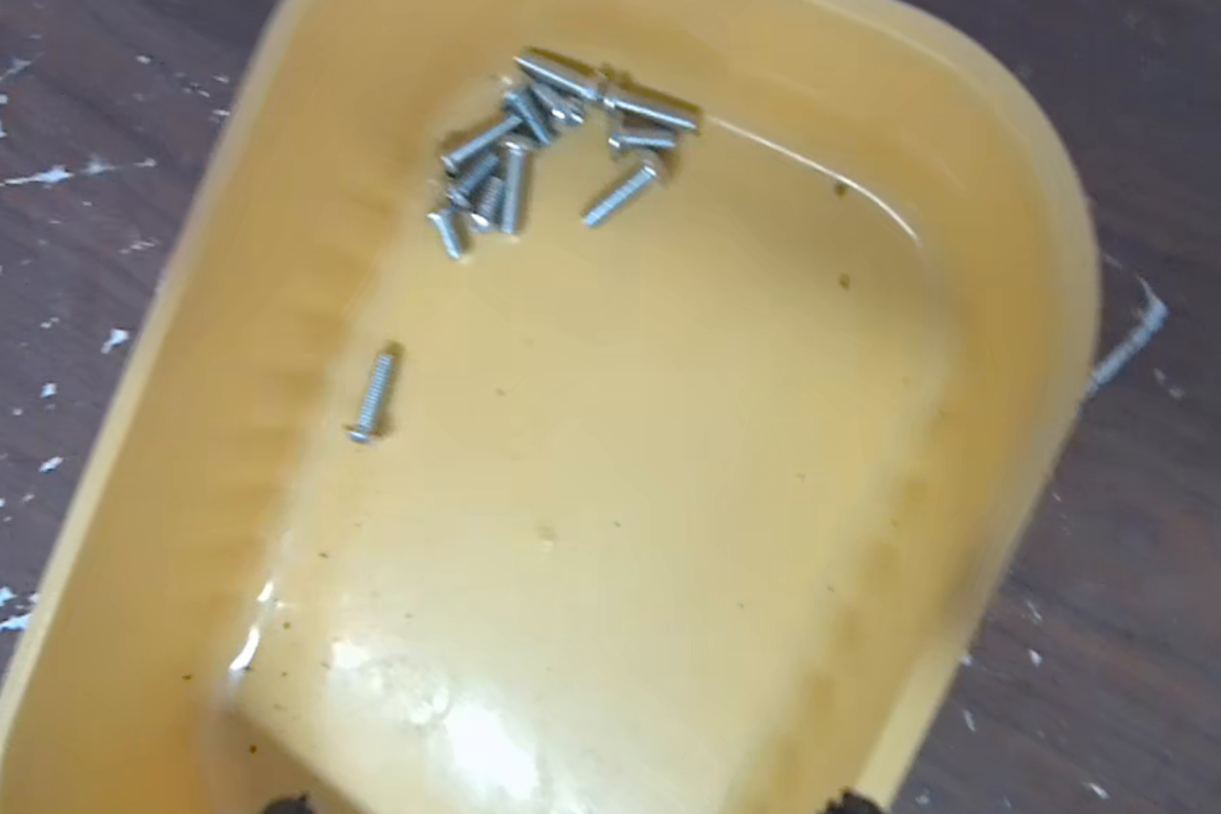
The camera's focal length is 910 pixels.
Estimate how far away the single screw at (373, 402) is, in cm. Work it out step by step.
Physical span ~ 2.6 cm
Edges: (358, 442), (396, 347)
Apparent span = sqrt((396 - 358)**2 + (442 - 347)**2) = 102 px
Distance from the camera = focal length * physical span / apparent span = 910 * 2.6 / 102 = 23.2 cm
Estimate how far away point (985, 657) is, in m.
0.204
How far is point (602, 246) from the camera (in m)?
0.231
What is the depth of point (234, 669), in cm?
25.5
